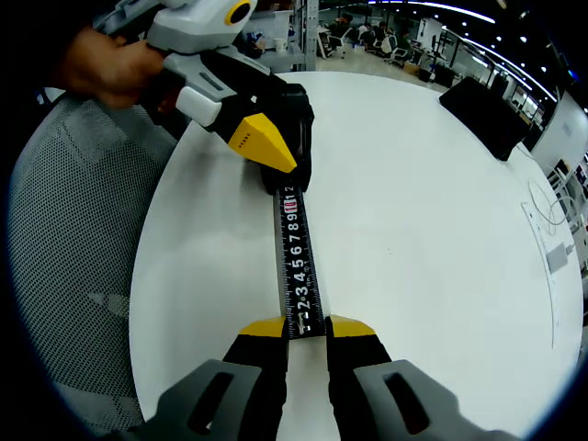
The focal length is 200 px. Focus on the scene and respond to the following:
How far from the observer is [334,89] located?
0.31 meters

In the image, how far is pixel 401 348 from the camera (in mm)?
111

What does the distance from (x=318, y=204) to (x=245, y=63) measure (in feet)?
0.52

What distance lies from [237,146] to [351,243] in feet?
0.38

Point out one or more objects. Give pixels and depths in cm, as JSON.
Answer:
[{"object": "tape measure case", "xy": [291, 124], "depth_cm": 13.3}, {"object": "blade", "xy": [295, 258], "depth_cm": 13.4}, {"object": "table", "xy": [423, 229], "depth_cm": 16.1}]

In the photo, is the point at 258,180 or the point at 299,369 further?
the point at 258,180

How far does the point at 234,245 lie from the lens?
0.506 feet

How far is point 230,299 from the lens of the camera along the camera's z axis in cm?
13.3

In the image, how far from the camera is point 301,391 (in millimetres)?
99

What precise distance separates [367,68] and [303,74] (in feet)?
11.65

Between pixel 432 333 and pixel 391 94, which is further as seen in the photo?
pixel 391 94

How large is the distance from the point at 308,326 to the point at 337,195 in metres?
0.12

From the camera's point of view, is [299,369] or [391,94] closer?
[299,369]

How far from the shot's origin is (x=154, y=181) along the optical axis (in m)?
0.21

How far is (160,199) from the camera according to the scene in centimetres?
18.2

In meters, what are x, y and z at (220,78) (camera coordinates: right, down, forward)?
(-0.065, -0.117, 0.112)

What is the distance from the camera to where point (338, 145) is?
0.22m

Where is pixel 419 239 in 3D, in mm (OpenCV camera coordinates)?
(108, 12, 155)
